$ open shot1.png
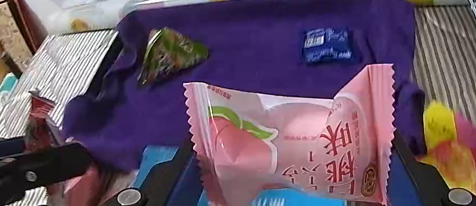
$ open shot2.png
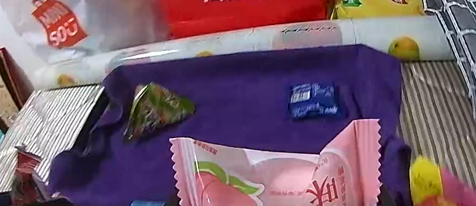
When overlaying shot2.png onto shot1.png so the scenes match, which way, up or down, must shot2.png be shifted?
up

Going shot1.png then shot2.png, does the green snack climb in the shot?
no

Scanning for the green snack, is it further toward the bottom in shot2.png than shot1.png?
yes

